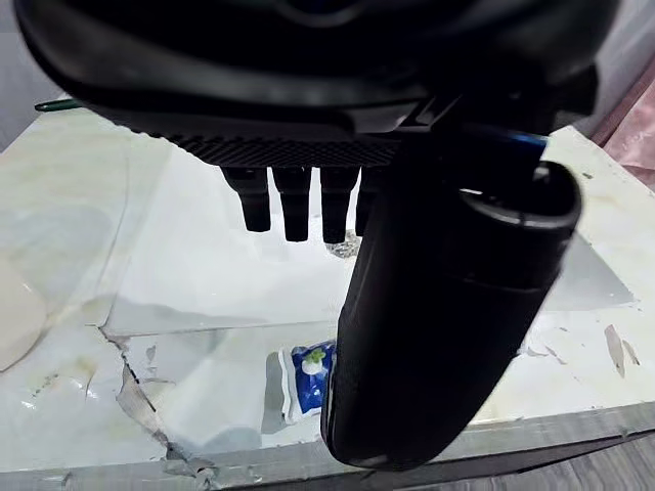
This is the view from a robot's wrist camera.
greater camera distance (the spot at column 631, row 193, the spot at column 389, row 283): the spot at column 631, row 193
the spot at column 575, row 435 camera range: 8.0 in
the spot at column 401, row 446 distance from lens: 3.0 in
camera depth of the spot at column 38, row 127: 17.1 in
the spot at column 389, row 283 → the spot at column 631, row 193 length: 21.2 in
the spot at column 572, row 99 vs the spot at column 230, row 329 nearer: the spot at column 572, row 99
